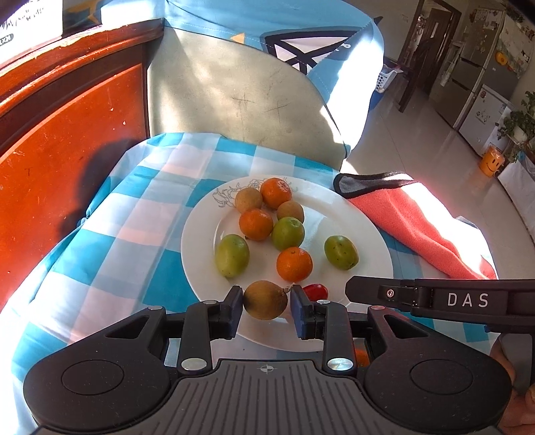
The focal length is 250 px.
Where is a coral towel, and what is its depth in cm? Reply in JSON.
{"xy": [418, 228], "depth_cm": 27.5}
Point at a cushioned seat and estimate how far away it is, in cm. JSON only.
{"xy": [234, 94], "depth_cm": 29.6}
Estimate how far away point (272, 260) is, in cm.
22.4
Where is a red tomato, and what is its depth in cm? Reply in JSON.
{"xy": [316, 292], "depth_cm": 19.1}
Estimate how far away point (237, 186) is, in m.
0.272
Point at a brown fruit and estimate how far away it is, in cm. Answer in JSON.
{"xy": [265, 300], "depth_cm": 14.0}
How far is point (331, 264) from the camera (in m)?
0.232
